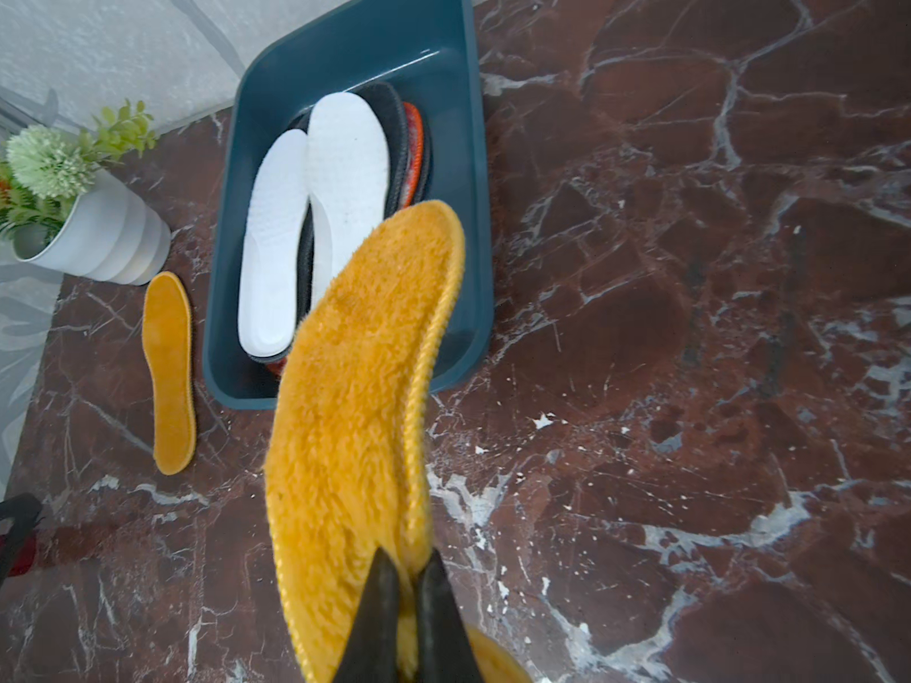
**If this photo were converted to a disparity image with closer points shown lighter, which would be lighter, the white insole at (280, 195) or the marble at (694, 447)?**
The marble.

**If you moved straight from the lens to each object at the same pace, which trip, to the marble or the fuzzy yellow insole at (167, 311), would be quicker?**
The marble.

**If the white insole at (280, 195) were shoved sideways into the marble, which side of the white insole at (280, 195) would take the hit, right or left, as the camera sees it?**
Right.

**If a vertical line is drawn on the image halfway between the fuzzy yellow insole at (167, 311) and the marble, is the marble to its left or right?**
Right.

**If the hand sits mid-frame, which side of it, right or left, has more room to spare because of the white insole at (280, 195)?**
Right.

